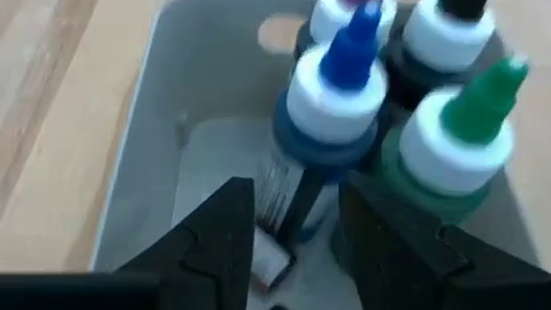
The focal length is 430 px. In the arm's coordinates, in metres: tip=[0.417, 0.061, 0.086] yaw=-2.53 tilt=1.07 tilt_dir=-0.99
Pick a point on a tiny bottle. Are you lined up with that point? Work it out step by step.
Tiny bottle: at (328, 104)
Spot straight below the gripper: (271, 281)
Error right in the image ≈ 0.009 m
Error up in the image ≈ 0.021 m
Image right, in the arm's axes = (cos(yaw), sin(yaw)) = (cos(-2.53), sin(-2.53)) = (-0.819, -0.574)
Image up, in the arm's axes = (-sin(yaw), cos(yaw)) = (0.574, -0.819)
Move = error right × image right + error up × image up = 0.009 × (-0.819, -0.574) + 0.021 × (0.574, -0.819) = (0.005, -0.022) m
New position = tip + move = (0.417, 0.061) + (0.005, -0.022) = (0.422, 0.039) m
Distance to move = √(0.005² + (-0.022)²) = 0.023 m
Lined up (within 0.02 m)? 0.023 ≥ 0.02, so no
